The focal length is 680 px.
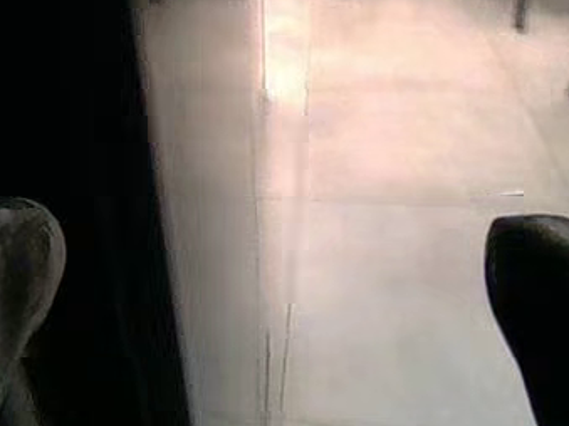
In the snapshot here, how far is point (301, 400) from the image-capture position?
3.358 feet

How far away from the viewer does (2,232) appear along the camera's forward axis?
82mm

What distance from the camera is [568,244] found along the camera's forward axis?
88mm

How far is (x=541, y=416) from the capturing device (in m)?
0.094

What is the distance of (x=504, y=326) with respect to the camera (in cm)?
10.4

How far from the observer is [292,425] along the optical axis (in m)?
0.991

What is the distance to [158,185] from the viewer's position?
18.7 centimetres
